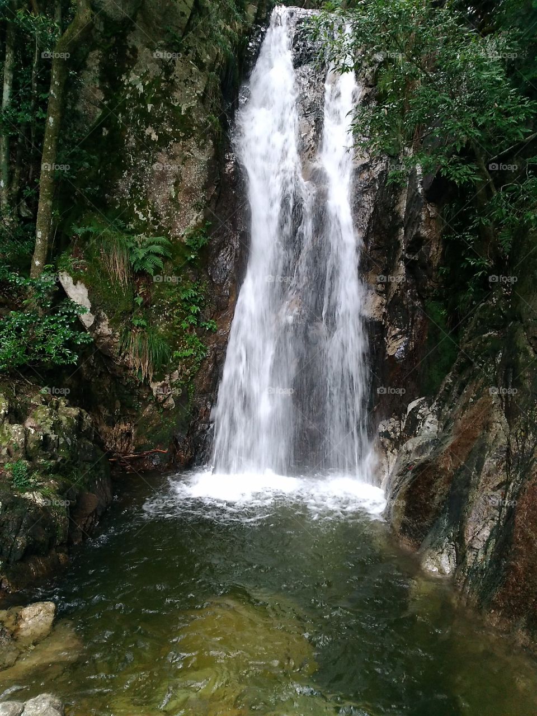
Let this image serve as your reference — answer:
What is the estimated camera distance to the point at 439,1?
9.06 metres

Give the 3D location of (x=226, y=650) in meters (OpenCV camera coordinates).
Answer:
(-0.42, 2.93, 4.31)

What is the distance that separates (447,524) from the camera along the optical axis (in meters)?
5.80

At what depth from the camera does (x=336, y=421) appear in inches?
378

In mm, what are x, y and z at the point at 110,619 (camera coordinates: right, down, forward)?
(-1745, 2887, 4750)

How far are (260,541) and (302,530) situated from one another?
710 mm

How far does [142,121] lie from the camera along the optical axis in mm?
9625

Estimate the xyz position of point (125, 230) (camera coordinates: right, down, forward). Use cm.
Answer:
(-314, -280, 942)

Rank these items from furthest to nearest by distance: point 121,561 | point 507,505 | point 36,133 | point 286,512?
point 36,133 > point 286,512 > point 121,561 > point 507,505

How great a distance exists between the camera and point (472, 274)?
7.46 meters

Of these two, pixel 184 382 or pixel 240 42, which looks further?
pixel 240 42

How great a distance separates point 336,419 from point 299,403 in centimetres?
92

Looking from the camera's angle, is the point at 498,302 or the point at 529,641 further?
the point at 498,302

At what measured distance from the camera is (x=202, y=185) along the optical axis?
9.84 meters

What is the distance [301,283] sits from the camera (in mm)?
10547

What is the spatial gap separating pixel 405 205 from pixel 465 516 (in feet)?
21.3

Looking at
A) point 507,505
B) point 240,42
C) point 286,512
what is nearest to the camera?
point 507,505

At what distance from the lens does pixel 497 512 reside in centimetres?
515

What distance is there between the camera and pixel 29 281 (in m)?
7.72

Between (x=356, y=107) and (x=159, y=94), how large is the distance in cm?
510

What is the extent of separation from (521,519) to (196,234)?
812cm

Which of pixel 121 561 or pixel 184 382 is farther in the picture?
pixel 184 382

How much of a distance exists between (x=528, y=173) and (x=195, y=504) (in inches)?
282
